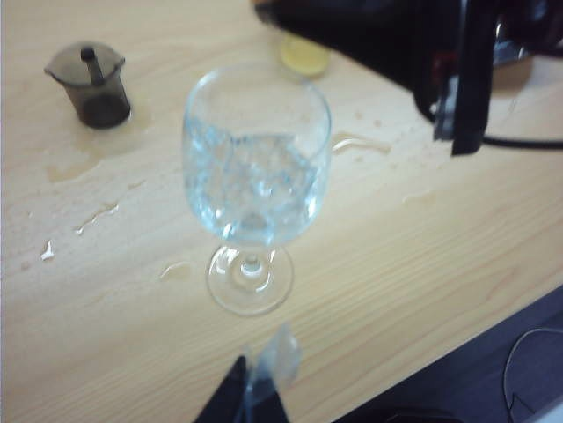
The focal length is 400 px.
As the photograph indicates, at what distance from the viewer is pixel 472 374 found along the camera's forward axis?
89.1 cm

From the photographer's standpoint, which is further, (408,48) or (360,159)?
(360,159)

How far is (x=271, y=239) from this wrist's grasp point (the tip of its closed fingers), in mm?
110

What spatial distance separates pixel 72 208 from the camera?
1.180 feet

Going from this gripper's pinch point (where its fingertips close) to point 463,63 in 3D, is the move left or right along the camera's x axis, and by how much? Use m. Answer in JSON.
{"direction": "right", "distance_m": 0.066}

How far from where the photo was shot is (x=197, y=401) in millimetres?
294

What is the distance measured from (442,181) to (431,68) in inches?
11.63

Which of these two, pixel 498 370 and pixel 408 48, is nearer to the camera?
pixel 408 48

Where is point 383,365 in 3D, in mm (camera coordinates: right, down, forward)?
(75, 121, 319)

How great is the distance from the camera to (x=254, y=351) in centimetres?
31.5

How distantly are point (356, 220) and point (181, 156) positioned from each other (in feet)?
0.604

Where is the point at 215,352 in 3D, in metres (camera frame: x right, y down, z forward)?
(-0.057, 0.108, 0.312)

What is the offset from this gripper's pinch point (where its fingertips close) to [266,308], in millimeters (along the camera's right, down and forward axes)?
(-9, 42, 236)

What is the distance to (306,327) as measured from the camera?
32.8 centimetres

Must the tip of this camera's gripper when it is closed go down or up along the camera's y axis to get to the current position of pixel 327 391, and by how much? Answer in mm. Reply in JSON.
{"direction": "down", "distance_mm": 98}

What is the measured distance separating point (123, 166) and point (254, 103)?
0.153 metres

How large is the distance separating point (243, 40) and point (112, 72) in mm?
185

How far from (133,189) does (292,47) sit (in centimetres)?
24.8

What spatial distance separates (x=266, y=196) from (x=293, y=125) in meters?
0.260

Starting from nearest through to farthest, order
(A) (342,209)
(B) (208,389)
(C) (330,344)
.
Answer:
(B) (208,389), (C) (330,344), (A) (342,209)

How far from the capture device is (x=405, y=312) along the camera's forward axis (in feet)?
1.121

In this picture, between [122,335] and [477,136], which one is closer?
[477,136]

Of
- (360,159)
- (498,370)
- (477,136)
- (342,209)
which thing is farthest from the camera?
(498,370)

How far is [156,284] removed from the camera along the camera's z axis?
13.12 inches

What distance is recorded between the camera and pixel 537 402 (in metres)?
0.877

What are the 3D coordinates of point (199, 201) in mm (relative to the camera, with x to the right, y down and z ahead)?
(-45, -6, 201)

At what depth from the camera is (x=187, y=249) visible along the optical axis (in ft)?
1.150
